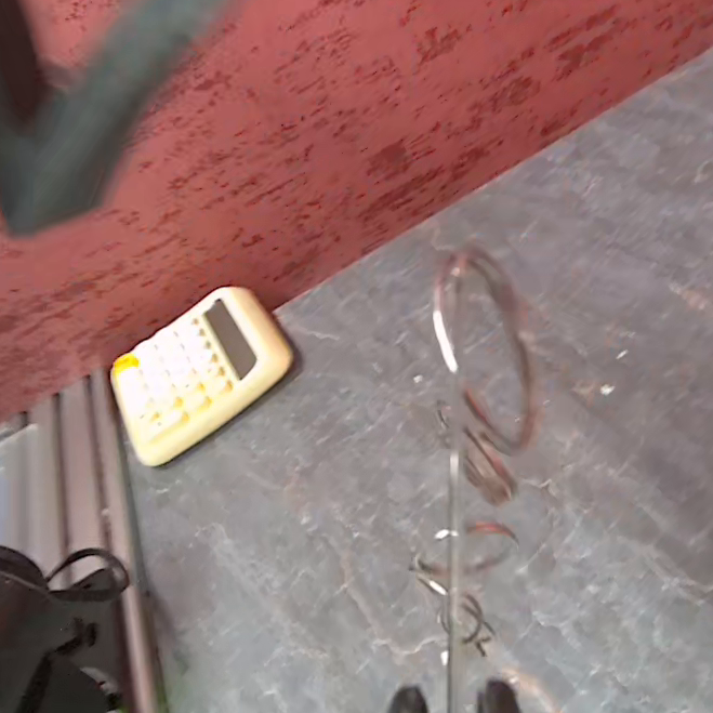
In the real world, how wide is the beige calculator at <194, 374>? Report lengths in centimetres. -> About 13.3 centimetres.
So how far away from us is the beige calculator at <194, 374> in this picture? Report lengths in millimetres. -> About 564 millimetres.
